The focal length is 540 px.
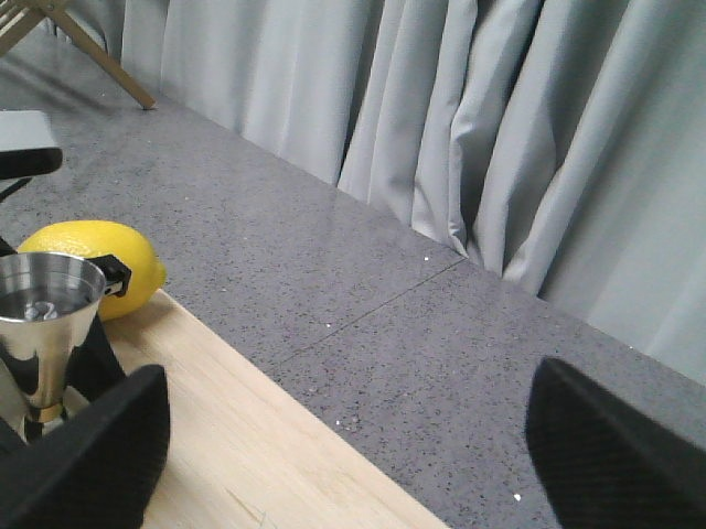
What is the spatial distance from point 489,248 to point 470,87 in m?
0.170

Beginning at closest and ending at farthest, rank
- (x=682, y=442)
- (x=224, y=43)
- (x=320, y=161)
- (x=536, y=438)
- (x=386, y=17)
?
(x=682, y=442), (x=536, y=438), (x=386, y=17), (x=320, y=161), (x=224, y=43)

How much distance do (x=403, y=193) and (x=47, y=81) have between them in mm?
562

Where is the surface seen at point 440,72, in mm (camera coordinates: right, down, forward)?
(86, -186, 558)

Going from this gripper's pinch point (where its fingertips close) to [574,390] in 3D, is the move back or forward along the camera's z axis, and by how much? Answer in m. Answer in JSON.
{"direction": "back", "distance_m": 0.019}

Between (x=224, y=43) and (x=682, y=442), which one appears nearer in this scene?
(x=682, y=442)

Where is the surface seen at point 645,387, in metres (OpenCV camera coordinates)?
(0.250, 0.116, 0.471)

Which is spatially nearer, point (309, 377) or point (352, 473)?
point (352, 473)

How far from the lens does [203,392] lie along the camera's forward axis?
0.327m

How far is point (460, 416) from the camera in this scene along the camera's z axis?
387 mm

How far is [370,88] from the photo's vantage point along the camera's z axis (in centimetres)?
62.8

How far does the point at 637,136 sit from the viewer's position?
0.506 m

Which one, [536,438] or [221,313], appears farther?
[221,313]

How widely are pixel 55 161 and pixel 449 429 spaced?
0.287 metres

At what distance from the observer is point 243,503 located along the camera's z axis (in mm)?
271

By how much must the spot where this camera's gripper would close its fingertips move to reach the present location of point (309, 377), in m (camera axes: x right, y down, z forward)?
(-0.035, 0.057, 0.268)

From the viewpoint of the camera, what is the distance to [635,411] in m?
0.093

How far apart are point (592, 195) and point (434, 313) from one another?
0.659 feet

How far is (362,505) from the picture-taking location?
28.5cm

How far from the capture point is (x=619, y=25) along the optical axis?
470mm

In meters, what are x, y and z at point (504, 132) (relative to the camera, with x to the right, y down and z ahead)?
(0.145, -0.118, 0.534)

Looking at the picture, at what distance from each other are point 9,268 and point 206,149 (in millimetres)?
531

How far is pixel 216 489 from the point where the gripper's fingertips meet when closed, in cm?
19.3

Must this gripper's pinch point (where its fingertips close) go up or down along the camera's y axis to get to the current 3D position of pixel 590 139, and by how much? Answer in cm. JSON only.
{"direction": "up", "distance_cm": 13.4}

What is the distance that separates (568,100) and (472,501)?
1.215ft

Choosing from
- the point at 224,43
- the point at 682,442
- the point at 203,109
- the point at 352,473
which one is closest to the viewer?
the point at 682,442

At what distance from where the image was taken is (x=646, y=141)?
1.648 feet
